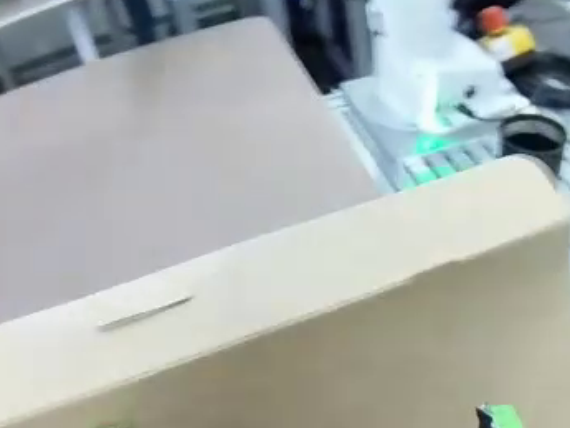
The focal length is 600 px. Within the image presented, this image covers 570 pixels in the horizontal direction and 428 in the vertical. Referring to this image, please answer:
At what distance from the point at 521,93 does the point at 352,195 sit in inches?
18.64

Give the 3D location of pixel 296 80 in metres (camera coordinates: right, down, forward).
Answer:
(0.015, -0.167, 0.735)

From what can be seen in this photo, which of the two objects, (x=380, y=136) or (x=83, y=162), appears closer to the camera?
(x=83, y=162)

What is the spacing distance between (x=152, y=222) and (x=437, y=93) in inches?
17.23

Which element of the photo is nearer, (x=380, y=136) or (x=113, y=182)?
(x=113, y=182)

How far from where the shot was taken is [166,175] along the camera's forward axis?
2.030 ft

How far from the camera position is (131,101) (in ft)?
2.508

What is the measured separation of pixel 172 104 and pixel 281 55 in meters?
0.169

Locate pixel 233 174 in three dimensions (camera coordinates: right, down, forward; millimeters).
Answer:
(-51, -40, 601)

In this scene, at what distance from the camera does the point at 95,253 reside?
0.543 m

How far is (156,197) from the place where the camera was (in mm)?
592

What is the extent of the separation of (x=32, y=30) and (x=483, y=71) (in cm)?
223.2

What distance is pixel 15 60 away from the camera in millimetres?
2462

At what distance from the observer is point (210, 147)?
64.5 centimetres

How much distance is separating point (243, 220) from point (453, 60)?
42.7 cm

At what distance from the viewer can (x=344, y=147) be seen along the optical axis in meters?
0.609

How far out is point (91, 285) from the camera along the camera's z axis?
0.511m

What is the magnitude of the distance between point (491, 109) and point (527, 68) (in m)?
0.168

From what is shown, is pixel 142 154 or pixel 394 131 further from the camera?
pixel 394 131

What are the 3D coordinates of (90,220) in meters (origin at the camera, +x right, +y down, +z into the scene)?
(-0.196, 0.004, 0.582)

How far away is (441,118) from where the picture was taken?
0.804 meters
